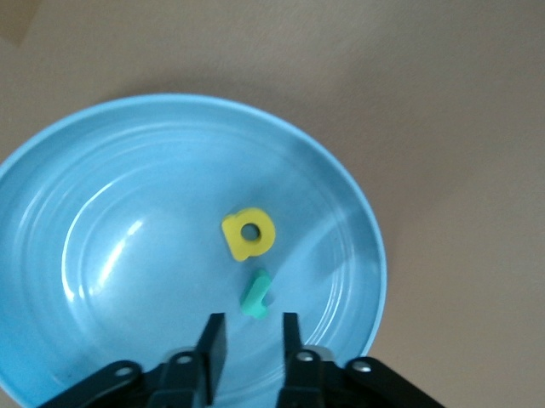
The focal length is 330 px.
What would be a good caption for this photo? A black gripper reaches over a blue dish holding two small colourful pieces.
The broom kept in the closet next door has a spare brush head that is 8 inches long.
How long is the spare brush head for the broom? 8 inches
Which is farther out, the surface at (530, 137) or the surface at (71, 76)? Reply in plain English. Out of the surface at (530, 137) and the surface at (71, 76), the one further from the camera is the surface at (530, 137).
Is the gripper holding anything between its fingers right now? No, it looks empty.
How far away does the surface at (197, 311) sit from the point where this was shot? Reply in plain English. The image puts the surface at (197, 311) at a depth of 0.183 meters.
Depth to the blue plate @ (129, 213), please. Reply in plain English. The distance from the camera to the blue plate @ (129, 213) comes out to 0.163 meters.
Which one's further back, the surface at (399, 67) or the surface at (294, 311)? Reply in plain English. Between the surface at (399, 67) and the surface at (294, 311), the object deeper in the scene is the surface at (294, 311).
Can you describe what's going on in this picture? A shiny light blue round dish sits on a plain tan surface, with a small yellow piece with a round hole and a small teal piece inside it. Two black gripper fingers reach in from the bottom edge of the view.
